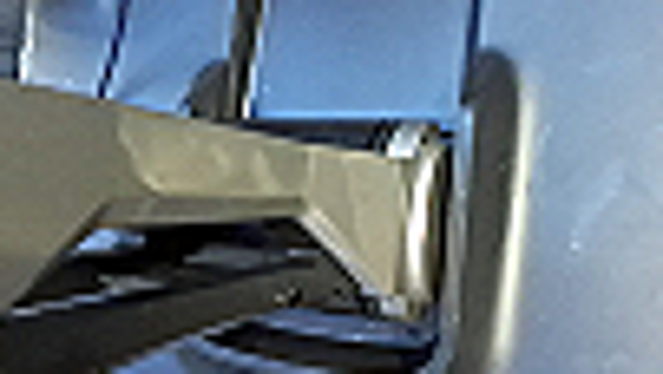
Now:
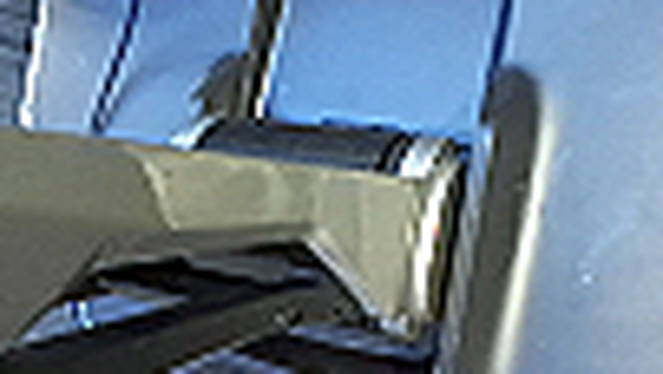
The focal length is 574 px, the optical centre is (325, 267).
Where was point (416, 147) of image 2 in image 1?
[402, 129]
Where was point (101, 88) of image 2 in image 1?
hidden
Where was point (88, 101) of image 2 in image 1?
hidden
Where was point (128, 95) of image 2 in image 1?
hidden
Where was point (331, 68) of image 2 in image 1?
[313, 70]
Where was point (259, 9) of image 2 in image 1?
[239, 19]
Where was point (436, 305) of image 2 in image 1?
[433, 285]
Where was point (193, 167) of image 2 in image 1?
[186, 137]
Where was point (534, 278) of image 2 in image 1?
[527, 254]
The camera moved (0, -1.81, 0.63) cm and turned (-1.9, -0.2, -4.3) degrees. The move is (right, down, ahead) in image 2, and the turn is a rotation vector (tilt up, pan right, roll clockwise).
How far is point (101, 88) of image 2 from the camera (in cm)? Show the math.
In image 1: hidden, so can't triangulate
Depth by eye ~ 49.9 cm
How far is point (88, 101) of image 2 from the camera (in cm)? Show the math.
In image 1: hidden, so can't triangulate
Depth by eye ~ 50.5 cm
